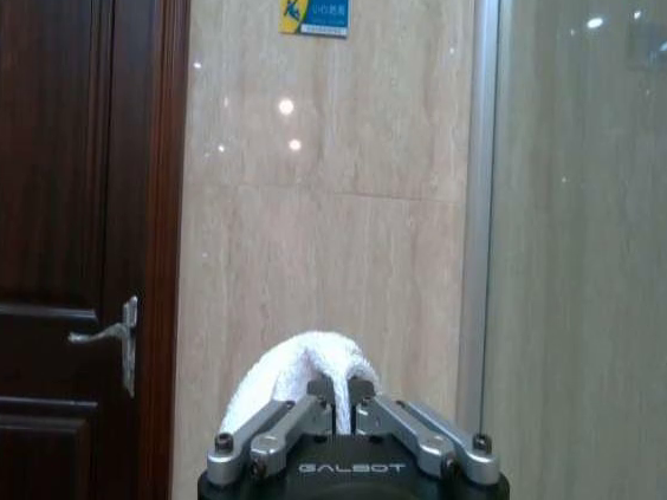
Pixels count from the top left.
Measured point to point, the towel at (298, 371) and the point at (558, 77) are 74.0 centimetres apart.
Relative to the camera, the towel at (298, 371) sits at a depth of 21.3 centimetres.
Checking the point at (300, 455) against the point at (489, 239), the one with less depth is the point at (300, 455).
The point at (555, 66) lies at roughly 73.3 centimetres from the camera.
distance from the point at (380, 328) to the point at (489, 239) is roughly 22.2 centimetres
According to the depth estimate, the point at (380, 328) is 69.3 centimetres from the camera.
